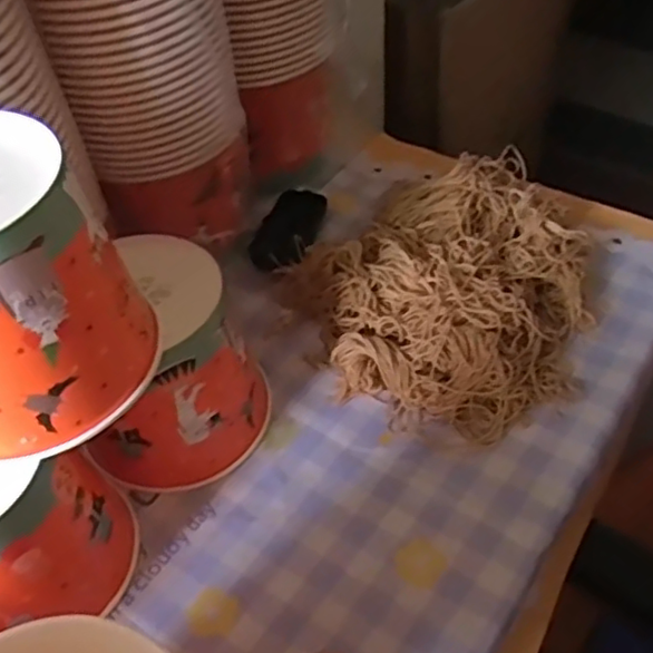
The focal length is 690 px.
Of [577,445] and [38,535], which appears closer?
[38,535]

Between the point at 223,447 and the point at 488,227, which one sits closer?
the point at 223,447

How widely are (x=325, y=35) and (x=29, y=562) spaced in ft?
1.80

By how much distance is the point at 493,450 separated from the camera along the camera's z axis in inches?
21.13

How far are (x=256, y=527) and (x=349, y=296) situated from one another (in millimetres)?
208

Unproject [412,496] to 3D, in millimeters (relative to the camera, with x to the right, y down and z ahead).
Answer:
(66, 131, 515)

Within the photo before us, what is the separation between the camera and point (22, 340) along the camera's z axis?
0.36 metres

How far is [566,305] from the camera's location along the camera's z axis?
61.9 cm

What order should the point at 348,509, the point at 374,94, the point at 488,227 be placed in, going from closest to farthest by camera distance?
the point at 348,509 → the point at 488,227 → the point at 374,94

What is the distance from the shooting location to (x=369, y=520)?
0.51 m

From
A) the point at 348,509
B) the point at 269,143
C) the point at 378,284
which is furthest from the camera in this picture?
the point at 269,143

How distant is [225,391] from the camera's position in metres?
0.52

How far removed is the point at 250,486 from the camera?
0.54 metres

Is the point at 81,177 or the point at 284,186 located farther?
the point at 284,186

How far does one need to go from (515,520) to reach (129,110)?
0.43 metres

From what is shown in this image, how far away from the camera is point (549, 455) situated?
53.3 cm

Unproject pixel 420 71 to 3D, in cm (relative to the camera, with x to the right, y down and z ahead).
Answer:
(15.8, -41.6, 120.2)

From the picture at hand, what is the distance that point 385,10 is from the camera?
111.8 cm

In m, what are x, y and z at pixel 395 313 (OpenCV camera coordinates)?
(0.058, -0.009, 0.588)

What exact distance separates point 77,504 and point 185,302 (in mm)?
156

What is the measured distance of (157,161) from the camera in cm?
58.6

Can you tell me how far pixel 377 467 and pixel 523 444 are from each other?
4.66 inches
